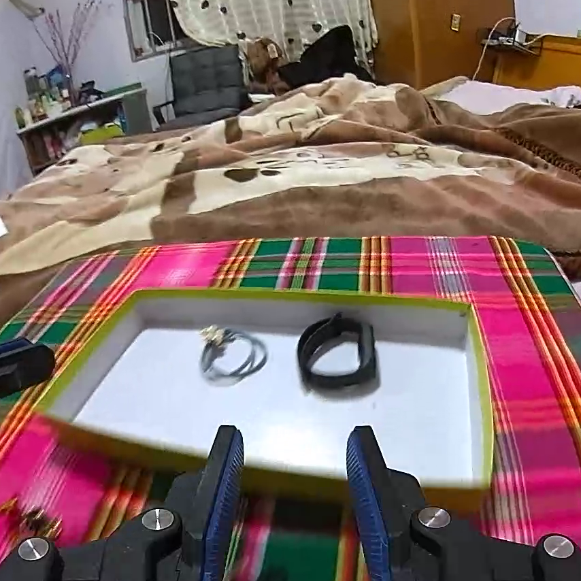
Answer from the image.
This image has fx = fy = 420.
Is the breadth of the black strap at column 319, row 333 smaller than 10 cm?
yes
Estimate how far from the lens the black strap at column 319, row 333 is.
30.1 cm, roughly.
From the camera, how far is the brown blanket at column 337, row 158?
Looks like 87.2 cm.
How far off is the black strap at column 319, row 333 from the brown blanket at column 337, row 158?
Close to 69.6 cm.
